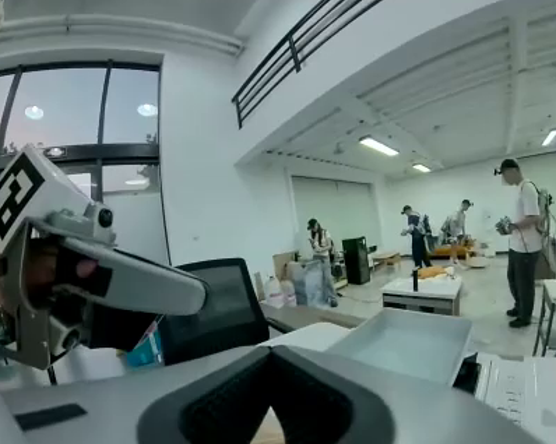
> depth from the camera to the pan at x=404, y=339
That's 0.26 m.
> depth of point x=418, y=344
That's 0.24 m.
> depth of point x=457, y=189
That's 4.50 m.
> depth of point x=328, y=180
That's 4.92 m.
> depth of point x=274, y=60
That's 2.66 m.
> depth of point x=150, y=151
That's 2.92 m.
